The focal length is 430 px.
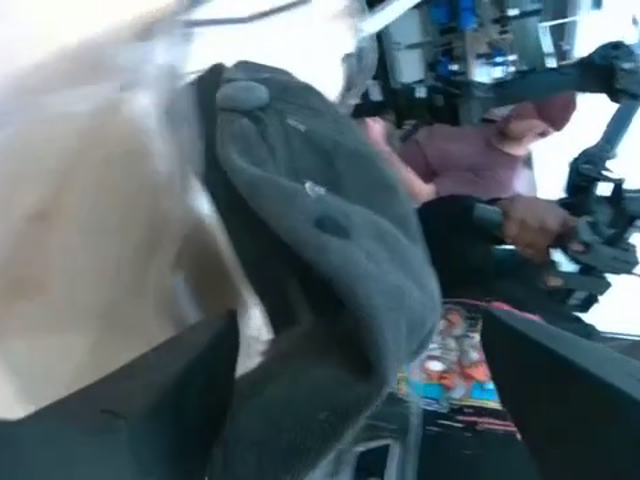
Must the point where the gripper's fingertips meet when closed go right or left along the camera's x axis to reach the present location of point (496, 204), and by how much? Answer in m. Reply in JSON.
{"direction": "right", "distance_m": 0.273}

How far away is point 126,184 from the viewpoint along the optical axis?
197 millimetres

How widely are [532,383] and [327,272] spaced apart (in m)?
0.047

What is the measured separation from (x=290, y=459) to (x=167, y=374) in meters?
0.033

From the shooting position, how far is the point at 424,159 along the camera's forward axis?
5.432 ft

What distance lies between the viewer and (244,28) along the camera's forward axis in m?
0.313

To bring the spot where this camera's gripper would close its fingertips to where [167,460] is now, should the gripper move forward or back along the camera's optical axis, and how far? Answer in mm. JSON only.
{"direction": "back", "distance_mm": 41}

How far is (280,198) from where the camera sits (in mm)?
104

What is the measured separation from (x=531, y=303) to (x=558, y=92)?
1.264 feet

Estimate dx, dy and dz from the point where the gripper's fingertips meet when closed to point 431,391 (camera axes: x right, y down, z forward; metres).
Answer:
(0.178, 0.235, 0.616)

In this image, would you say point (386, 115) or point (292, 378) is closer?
point (292, 378)

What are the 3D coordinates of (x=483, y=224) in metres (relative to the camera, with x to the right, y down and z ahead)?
(0.264, -0.025, 0.700)

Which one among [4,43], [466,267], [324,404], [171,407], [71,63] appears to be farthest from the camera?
[466,267]

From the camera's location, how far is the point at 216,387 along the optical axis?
0.089 meters

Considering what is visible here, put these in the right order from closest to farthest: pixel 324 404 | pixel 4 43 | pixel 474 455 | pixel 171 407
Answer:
pixel 171 407 < pixel 324 404 < pixel 4 43 < pixel 474 455

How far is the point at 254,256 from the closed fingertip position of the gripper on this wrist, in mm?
31

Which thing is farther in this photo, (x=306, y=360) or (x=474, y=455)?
(x=474, y=455)

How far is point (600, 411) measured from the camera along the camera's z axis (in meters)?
0.067

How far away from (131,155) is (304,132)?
0.383 ft

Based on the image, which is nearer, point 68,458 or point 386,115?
point 68,458

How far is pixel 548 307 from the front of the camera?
2.456ft

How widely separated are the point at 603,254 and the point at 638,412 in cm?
70.3

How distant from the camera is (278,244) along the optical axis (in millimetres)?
108

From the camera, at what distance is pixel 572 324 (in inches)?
29.23

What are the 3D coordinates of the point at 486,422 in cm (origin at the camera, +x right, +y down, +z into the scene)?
(26.1, 28.6, 67.4)

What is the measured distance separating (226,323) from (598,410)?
0.235 feet

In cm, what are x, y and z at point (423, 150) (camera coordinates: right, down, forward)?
(39.7, -34.6, 166.8)
